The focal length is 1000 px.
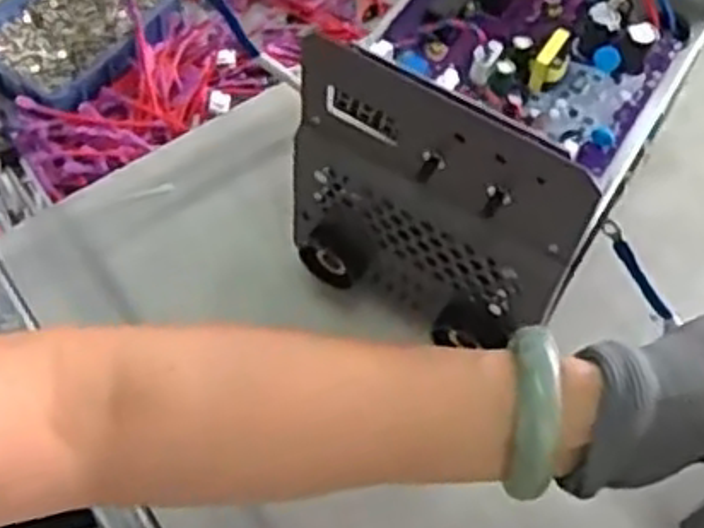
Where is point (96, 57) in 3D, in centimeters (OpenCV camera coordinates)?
(-18.8, -15.2, 72.3)

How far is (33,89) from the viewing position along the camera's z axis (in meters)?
0.698

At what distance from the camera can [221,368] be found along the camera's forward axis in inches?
15.40

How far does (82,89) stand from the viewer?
2.307 feet

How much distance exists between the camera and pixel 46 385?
36.4 cm

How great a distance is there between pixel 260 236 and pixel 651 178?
0.250m

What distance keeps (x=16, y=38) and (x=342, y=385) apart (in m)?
0.468

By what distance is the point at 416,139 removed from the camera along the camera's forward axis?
0.471 m

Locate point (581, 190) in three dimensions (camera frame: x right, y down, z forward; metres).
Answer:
(0.099, -0.032, 0.435)

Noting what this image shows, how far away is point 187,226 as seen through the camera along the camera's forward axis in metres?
0.623

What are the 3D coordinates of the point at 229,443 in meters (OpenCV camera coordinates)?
(-0.047, 0.068, 0.391)

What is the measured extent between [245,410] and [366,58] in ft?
0.539

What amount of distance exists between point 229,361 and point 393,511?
191 millimetres

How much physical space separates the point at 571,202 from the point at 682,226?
214mm

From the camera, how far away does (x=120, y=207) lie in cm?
62.6

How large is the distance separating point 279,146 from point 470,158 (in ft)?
0.764

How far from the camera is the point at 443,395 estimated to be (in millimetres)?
410

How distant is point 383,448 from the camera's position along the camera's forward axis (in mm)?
407
